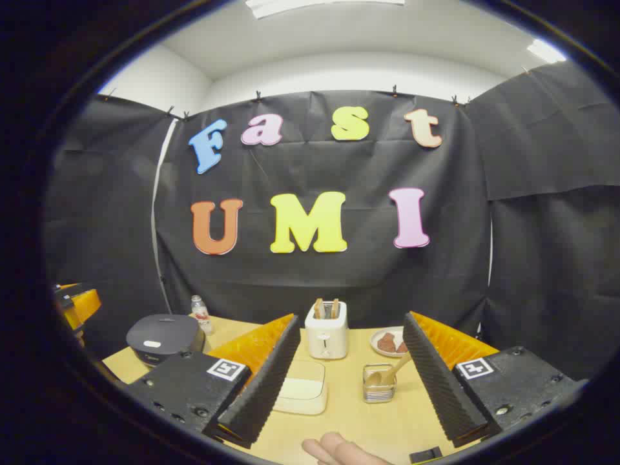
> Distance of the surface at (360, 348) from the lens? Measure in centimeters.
The surface at (360, 348) lies at roughly 62.4 cm from the camera.
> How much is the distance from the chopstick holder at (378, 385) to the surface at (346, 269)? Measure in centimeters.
distance from the chopstick holder at (378, 385) to the surface at (346, 269) is roughly 61.6 cm
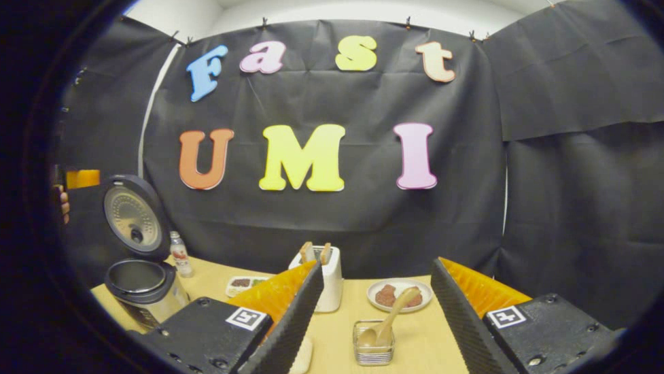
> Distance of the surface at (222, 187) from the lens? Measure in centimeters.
The surface at (222, 187) lies at roughly 88.9 cm from the camera.
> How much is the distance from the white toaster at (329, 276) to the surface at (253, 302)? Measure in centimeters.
distance from the white toaster at (329, 276) to the surface at (253, 302) is roughly 48.0 cm
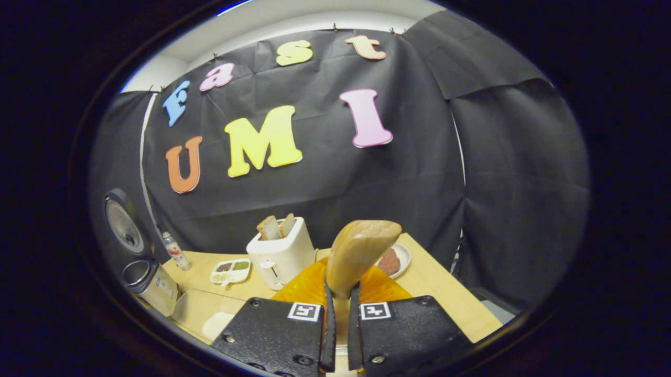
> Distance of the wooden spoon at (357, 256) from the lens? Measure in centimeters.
The wooden spoon at (357, 256) lies at roughly 8.4 cm from the camera.
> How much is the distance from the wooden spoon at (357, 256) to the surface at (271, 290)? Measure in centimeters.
distance from the wooden spoon at (357, 256) to the surface at (271, 290) is roughly 43.9 cm
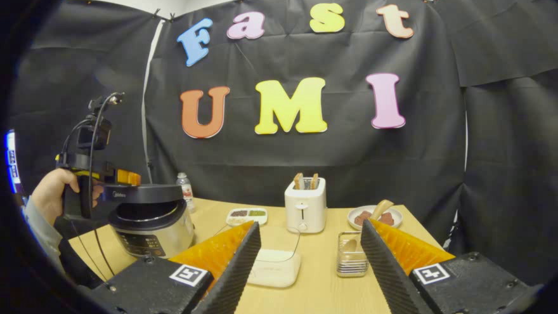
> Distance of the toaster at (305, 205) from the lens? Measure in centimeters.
The toaster at (305, 205) lies at roughly 62.0 cm from the camera.
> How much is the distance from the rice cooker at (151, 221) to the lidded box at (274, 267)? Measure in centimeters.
distance from the rice cooker at (151, 221) to the lidded box at (274, 267) is roughly 31.7 cm
